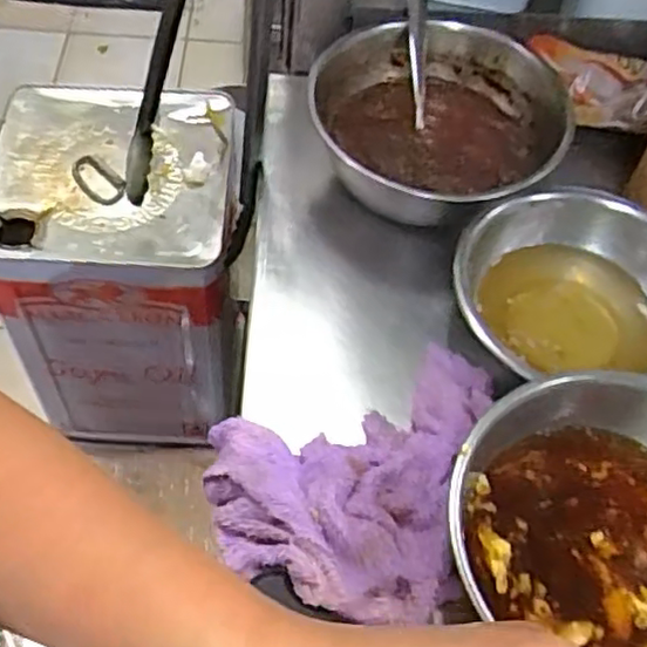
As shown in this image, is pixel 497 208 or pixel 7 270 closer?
pixel 497 208

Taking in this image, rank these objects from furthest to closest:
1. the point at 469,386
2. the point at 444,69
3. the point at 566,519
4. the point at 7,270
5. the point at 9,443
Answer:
the point at 7,270 > the point at 444,69 > the point at 469,386 > the point at 566,519 > the point at 9,443

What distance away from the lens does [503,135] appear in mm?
574

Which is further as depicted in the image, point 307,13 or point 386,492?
point 307,13

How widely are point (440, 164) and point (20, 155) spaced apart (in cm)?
43.9

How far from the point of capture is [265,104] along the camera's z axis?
0.630 meters

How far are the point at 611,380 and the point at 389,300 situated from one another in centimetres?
15.8

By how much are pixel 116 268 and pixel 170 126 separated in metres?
0.190

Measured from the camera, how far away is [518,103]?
57.1 cm

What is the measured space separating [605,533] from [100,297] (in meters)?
0.491

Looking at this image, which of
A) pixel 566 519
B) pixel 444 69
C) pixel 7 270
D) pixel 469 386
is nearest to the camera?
pixel 566 519

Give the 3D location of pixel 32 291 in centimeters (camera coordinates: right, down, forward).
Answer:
(-27.5, -3.1, 70.1)

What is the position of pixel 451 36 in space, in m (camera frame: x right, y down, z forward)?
(0.090, -0.203, 0.578)

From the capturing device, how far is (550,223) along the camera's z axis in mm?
513

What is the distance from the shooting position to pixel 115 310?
725 mm

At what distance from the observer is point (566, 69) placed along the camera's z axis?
60.2cm

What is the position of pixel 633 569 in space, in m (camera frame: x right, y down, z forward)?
(0.157, 0.125, 0.392)

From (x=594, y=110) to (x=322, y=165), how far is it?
0.208m

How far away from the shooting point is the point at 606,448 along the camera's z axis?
0.425 meters

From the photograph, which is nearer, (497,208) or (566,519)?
(566,519)

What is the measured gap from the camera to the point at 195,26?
1.986m

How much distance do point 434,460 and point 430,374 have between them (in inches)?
2.64

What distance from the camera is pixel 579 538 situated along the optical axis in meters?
0.396
